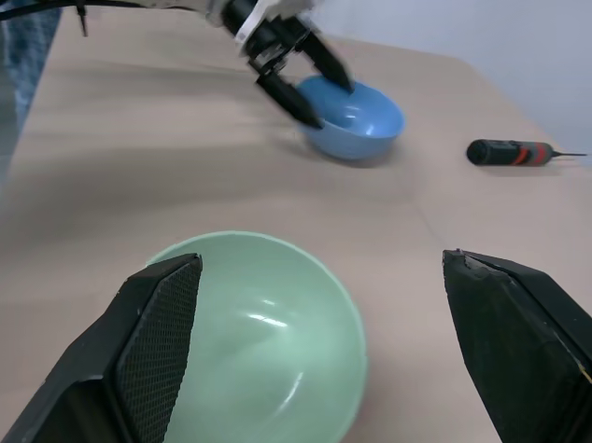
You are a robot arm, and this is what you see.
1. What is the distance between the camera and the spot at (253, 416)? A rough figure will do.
9 inches.
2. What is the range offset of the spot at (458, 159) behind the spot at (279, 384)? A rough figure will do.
11 inches.
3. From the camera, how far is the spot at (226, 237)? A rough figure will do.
9 inches.
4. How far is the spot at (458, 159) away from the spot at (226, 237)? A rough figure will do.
16 inches.
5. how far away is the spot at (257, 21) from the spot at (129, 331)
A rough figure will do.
12 inches.
